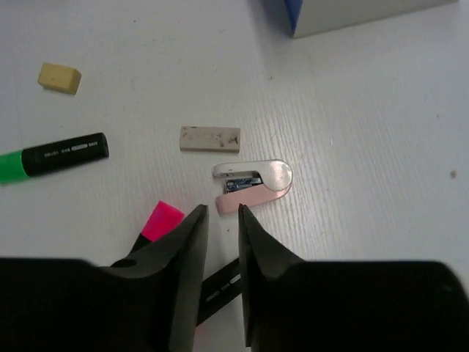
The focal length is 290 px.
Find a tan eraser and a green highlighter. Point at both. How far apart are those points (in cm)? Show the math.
Tan eraser: at (56, 77), depth ≈ 27.2 cm
Green highlighter: at (49, 158), depth ≈ 25.7 cm
Offset in the image plane ≈ 7.8 cm
Depth offset = 27.2 - 25.7 = 1.5 cm
Straight-line distance = √(offset in the image plane² + depth offset²) = √(7.8² + 1.5²) = 7.9 cm
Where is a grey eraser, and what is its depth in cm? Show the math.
Location: (196, 138)
Edge pixels: (180, 138), (239, 140)
Span in the image = √((239 - 180)² + (140 - 138)²) = 59 px
Real span ≈ 5.4 cm
Distance = focal length × real span / span in the image = 290 × 5.4 / 59 = 26.5 cm
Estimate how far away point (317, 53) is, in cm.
27.7
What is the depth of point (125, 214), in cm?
26.2
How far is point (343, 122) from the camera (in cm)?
26.6
